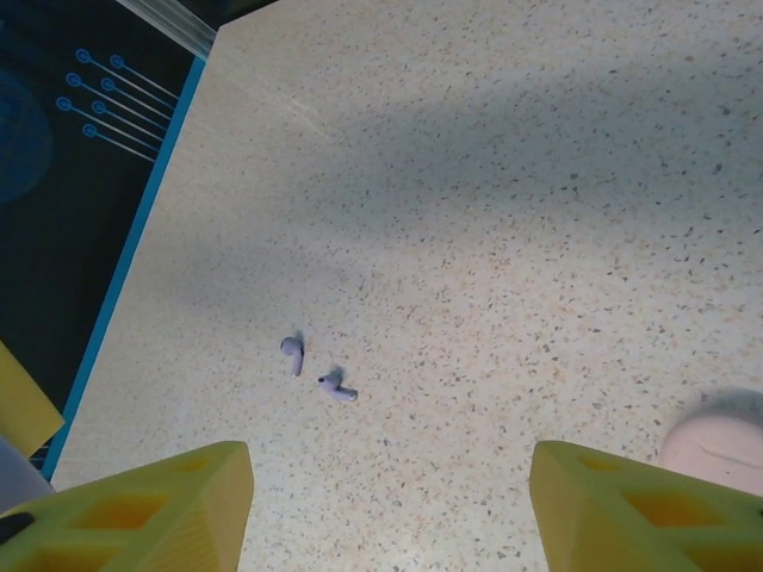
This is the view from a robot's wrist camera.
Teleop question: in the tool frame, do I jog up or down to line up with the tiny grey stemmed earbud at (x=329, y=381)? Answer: Down.
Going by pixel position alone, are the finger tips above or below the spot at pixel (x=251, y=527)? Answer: Above.
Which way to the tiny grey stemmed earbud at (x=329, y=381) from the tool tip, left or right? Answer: Left.
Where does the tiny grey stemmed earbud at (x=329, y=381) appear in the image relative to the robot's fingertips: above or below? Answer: Above.
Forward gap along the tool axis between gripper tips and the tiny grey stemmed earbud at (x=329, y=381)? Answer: Approx. 210 mm.
